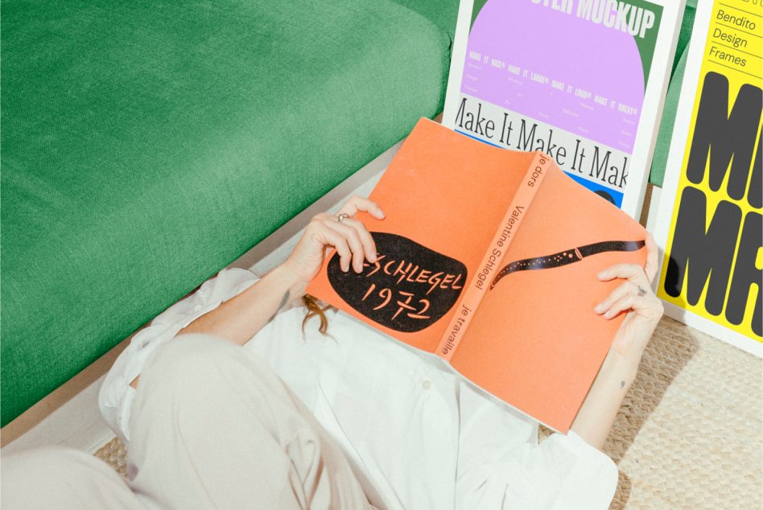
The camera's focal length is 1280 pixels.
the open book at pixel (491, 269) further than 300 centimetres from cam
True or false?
False
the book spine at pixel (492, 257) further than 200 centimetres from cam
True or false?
False
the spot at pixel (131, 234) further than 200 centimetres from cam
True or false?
False
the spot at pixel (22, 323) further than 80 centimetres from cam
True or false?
True
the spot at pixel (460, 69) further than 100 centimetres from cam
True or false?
True
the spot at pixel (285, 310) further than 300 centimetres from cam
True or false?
False
